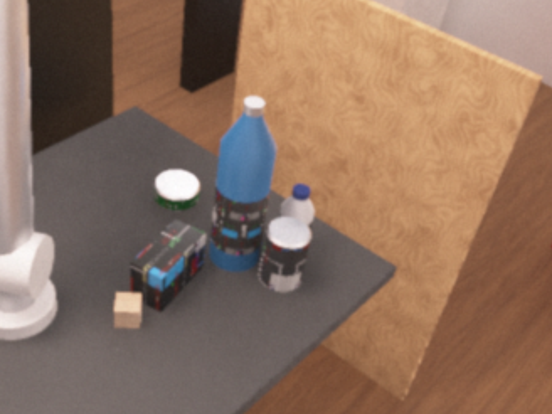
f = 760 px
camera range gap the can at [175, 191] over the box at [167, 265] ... 0.21 metres
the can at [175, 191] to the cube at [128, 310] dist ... 0.31 metres
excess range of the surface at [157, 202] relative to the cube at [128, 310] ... 0.25 metres
